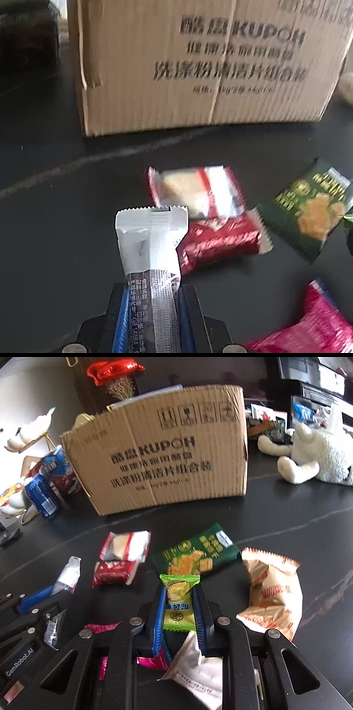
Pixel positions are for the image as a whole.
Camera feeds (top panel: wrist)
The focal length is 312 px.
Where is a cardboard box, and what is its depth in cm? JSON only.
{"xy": [208, 37], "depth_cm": 18.6}
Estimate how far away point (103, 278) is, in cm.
17.0
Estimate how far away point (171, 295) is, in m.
0.12
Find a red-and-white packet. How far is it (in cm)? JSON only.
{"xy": [197, 190], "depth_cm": 20.2}
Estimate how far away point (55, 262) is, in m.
0.17
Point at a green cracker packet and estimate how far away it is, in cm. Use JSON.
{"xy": [309, 206], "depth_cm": 19.9}
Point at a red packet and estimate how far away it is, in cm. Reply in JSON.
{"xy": [221, 244], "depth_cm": 16.8}
